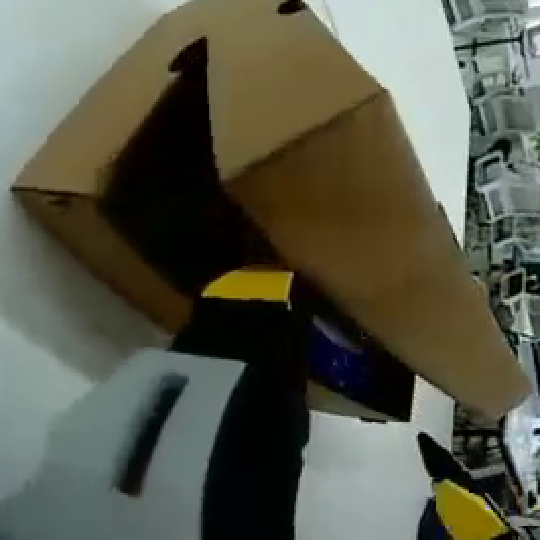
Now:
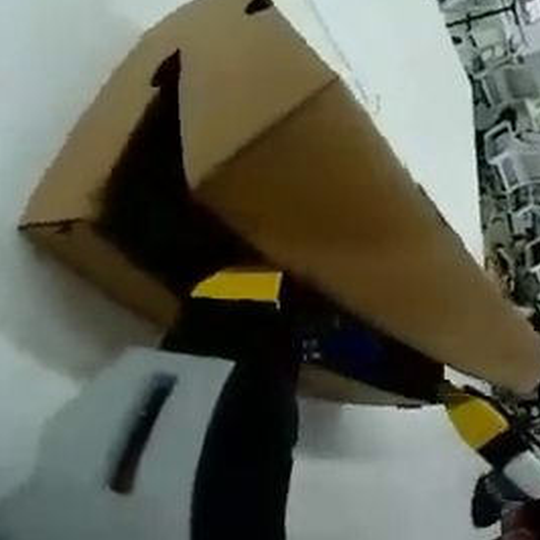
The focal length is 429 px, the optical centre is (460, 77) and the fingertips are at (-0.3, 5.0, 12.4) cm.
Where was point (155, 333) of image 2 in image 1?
[151, 325]
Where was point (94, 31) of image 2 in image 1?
[111, 7]
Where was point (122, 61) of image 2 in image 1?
[138, 40]
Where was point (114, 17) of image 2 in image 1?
out of view
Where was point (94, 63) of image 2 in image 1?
[111, 36]
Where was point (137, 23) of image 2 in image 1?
[154, 4]
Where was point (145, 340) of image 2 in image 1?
[144, 332]
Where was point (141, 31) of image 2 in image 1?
[159, 13]
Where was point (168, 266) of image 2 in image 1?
[166, 256]
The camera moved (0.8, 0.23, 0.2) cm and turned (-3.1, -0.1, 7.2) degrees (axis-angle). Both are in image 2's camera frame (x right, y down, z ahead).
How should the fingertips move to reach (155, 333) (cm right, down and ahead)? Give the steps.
Same point in image 1: (151, 325)
Lens distortion: too large to triangulate
Estimated depth ≈ 15.3 cm
Right of the camera ≈ -16.2 cm
Down from the camera ≈ 13.6 cm
From the fingertips = (right, down, depth) − fingertips = (-16.2, 13.6, 15.3) − (-0.3, 5.0, 12.4) = (-15.9, 8.6, 2.9) cm
Would the fingertips close on that exact spot? no
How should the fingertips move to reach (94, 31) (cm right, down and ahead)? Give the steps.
Same point in image 1: (111, 7)
Lens distortion: too large to triangulate
Estimated depth ≈ 17.5 cm
Right of the camera ≈ -20.7 cm
Down from the camera ≈ -2.6 cm
From the fingertips = (right, down, depth) − fingertips = (-20.7, -2.6, 17.5) − (-0.3, 5.0, 12.4) = (-20.4, -7.6, 5.1) cm
Would the fingertips close on that exact spot? no
